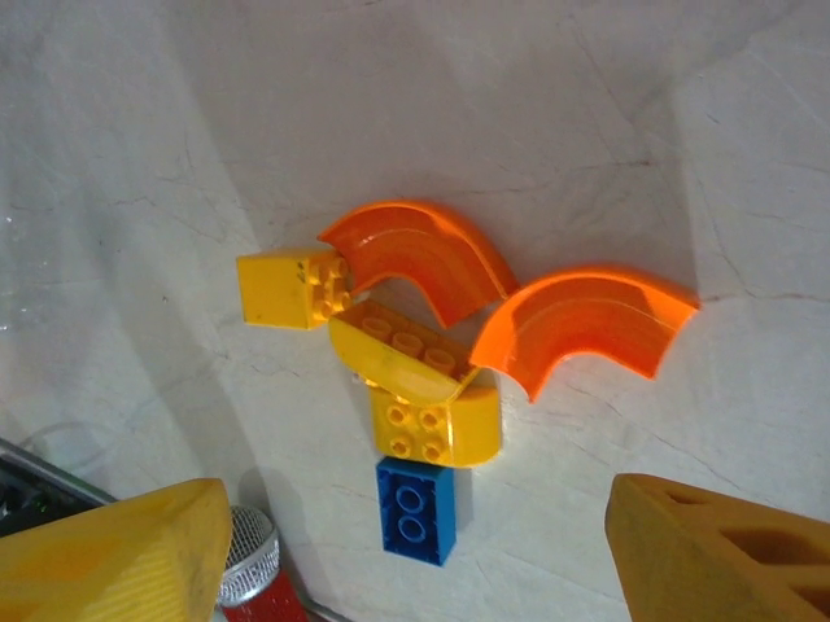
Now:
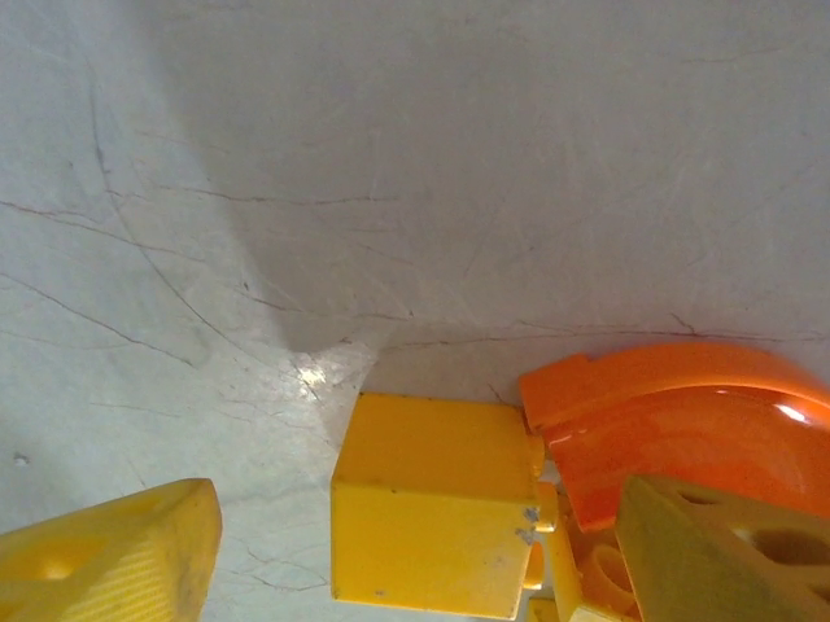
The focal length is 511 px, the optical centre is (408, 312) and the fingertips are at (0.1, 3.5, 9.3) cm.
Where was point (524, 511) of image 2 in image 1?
[297, 263]
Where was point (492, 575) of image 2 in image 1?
[295, 302]
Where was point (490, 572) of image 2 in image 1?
[294, 300]
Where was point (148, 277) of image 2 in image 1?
[204, 202]
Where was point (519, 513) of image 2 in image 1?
[296, 264]
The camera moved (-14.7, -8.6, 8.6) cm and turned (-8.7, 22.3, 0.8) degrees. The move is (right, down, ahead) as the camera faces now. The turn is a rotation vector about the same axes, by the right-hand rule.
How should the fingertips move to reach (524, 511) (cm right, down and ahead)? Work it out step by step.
In image 1: (297, 263)
Lens distortion: small
Corrected for the turn = (297, 263) rotated by (8.7, -22.3, -0.8) degrees = (46, 168)
Shift in x = 46 − 524 = -478 px
Pixels from centre = 46 − 408 = -362 px
Depth = (focal length × move right − pixels from centre × move ahead) ÷ shift = (511 × (-14.7) − (-362) × 8.6) ÷ (-478) = (-7511.7 − (-3113.2)) ÷ (-478) = -4398.5 ÷ (-478) = 9.2 cm
Right of the camera = (x − centre x) × depth ÷ focal length = (524 − 408) × 9.2 ÷ 511 = 2.1 cm
Down from the camera = (y − centre y) × depth ÷ focal length = (511 − 312) × 9.2 ÷ 511 = 3.6 cm
Offset = (right, down, depth) − fingertips = (2.1, 3.6, 9.2) − (0.1, 3.5, 9.3) = (2.0, 0.1, -0.1) cm
Would the fingertips close on that exact spot? yes
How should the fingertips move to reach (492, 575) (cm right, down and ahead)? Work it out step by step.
In image 1: (295, 302)
Lens distortion: small
Corrected for the turn = (295, 302) rotated by (8.7, -22.3, -0.8) degrees = (48, 216)
Shift in x = 48 − 492 = -444 px
Pixels from centre = 48 − 408 = -360 px
Depth = (focal length × move right − pixels from centre × move ahead) ÷ shift = (511 × (-14.7) − (-360) × 8.6) ÷ (-444) = (-7511.7 − (-3096)) ÷ (-444) = -4415.7 ÷ (-444) = 9.9 cm
Right of the camera = (x − centre x) × depth ÷ focal length = (492 − 408) × 9.9 ÷ 511 = 1.6 cm
Down from the camera = (y − centre y) × depth ÷ focal length = (575 − 312) × 9.9 ÷ 511 = 5.1 cm
Offset = (right, down, depth) − fingertips = (1.6, 5.1, 9.9) − (0.1, 3.5, 9.3) = (1.5, 1.6, 0.6) cm
Would the fingertips close on that exact spot? no
